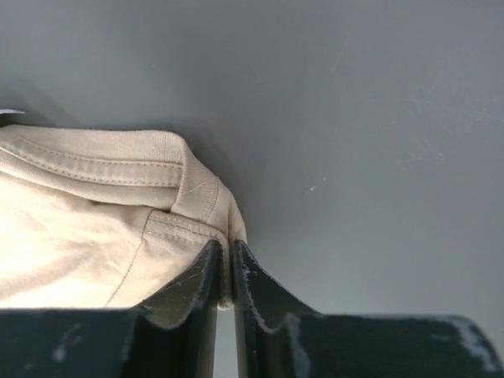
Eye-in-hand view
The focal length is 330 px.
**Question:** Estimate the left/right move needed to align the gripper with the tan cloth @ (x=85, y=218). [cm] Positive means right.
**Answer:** -6.5

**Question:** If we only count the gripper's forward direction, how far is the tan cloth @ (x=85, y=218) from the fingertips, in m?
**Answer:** 0.011

